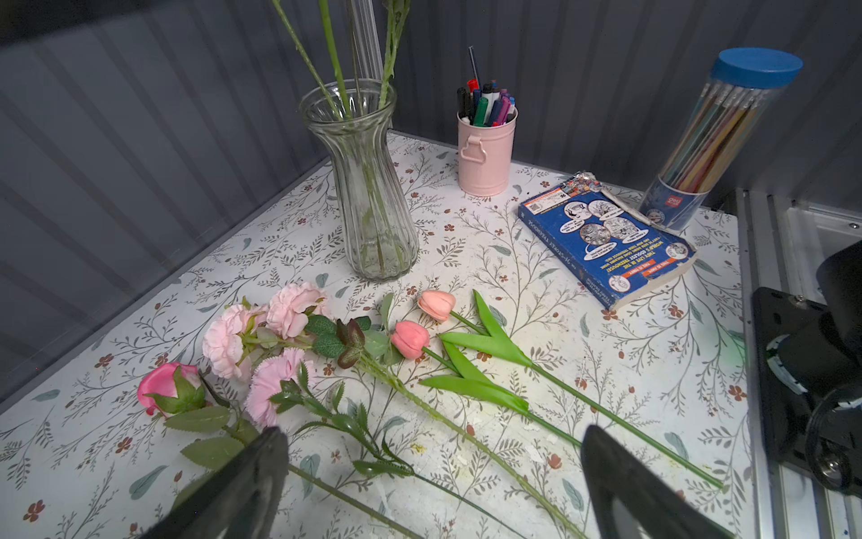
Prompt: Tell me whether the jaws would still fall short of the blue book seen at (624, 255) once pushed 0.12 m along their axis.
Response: Yes.

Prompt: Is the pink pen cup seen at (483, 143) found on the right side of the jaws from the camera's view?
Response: Yes.

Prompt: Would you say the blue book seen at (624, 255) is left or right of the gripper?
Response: right

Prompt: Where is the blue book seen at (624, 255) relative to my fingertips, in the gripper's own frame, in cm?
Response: right 24.8, down 7.2 and forward 29.1

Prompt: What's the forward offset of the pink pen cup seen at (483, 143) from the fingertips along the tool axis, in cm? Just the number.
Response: 42.4

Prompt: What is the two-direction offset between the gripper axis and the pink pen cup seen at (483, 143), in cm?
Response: right 7.9 and up 4.1

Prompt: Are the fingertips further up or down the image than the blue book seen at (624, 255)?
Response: Down.

